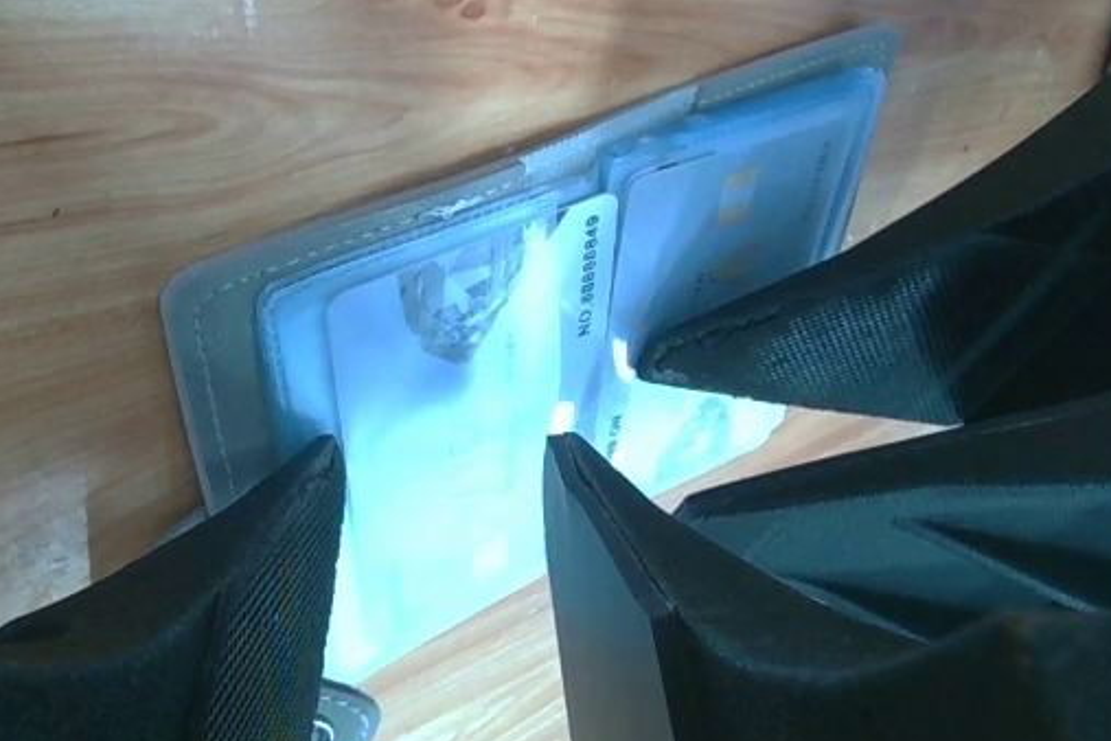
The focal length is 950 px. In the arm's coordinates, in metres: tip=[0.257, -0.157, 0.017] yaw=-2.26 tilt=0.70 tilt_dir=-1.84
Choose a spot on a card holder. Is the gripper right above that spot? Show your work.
Card holder: at (424, 329)
Going straight down, the gripper lands at: (397, 408)
Offset right in the picture ≈ 0.005 m
Offset up in the picture ≈ 0.014 m
Picture right, in the arm's axes = (cos(yaw), sin(yaw)) = (cos(-2.26), sin(-2.26)) = (-0.636, -0.772)
Picture up, in the arm's axes = (-sin(yaw), cos(yaw)) = (0.772, -0.636)
Move = offset right × picture right + offset up × picture up = 0.005 × (-0.636, -0.772) + 0.014 × (0.772, -0.636) = (0.008, -0.013) m
New position = tip + move = (0.257, -0.157) + (0.008, -0.013) = (0.265, -0.170) m
Distance to move = √(0.008² + (-0.013)²) = 0.015 m
Lined up (within 0.02 m)? 0.015 < 0.02, so yes
